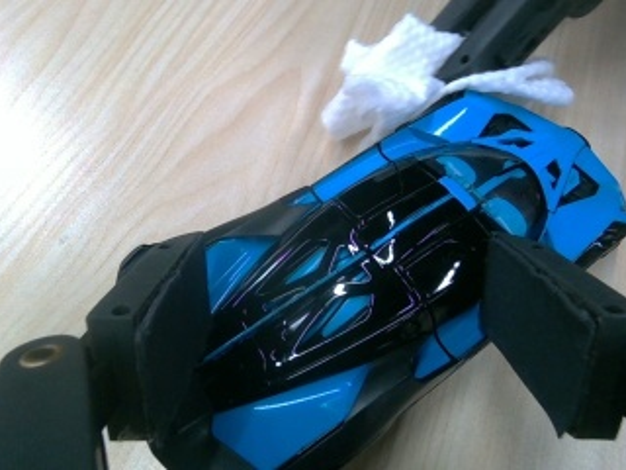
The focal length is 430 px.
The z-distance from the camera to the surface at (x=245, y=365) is 8.4 cm.
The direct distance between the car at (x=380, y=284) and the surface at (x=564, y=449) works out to 7.2 cm.
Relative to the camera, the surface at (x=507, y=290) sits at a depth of 8.2 cm.
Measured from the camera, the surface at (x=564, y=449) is 11.0 cm away.
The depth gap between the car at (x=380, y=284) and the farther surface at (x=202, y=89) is 8.9 cm.
